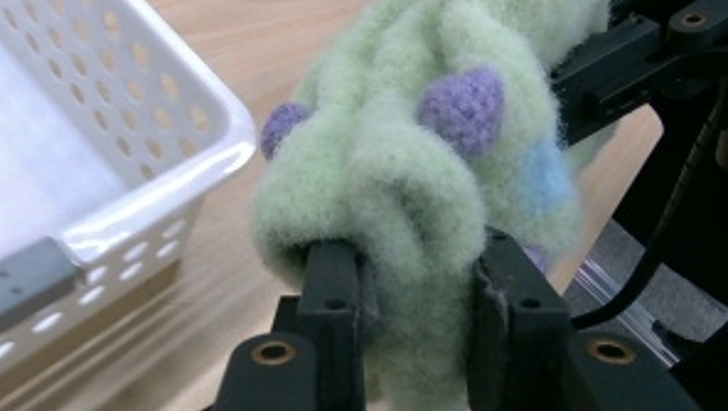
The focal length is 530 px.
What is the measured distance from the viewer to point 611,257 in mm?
1219

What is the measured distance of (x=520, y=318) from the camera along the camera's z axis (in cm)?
7.0

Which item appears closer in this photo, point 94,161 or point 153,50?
point 153,50

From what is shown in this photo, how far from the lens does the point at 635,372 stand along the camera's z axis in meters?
0.062

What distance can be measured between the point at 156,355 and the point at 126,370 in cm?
1.1

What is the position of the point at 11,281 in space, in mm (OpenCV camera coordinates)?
(-73, 16, 108)

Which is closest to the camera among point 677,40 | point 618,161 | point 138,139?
point 677,40

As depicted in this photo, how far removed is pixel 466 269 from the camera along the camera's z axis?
0.088 m

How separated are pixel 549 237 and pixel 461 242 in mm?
24

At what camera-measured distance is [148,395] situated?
0.180 metres

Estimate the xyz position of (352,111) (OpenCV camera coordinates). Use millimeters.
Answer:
(-2, -16, 93)

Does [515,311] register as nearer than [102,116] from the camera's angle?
Yes

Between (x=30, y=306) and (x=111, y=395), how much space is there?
0.077 m

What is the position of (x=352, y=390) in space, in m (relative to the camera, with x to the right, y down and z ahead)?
(-0.002, 0.026, 0.073)

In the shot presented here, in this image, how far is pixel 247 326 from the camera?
20.8 centimetres

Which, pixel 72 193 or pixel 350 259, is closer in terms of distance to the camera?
pixel 350 259

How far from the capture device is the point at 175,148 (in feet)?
0.593

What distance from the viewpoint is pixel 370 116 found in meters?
0.089

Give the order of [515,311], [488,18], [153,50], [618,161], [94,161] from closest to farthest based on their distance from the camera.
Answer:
[515,311]
[488,18]
[153,50]
[94,161]
[618,161]

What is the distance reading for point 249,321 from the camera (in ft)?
0.690

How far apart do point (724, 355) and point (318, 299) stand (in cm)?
48.5

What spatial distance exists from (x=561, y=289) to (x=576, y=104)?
186mm

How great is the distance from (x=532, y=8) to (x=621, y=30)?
4.6 cm
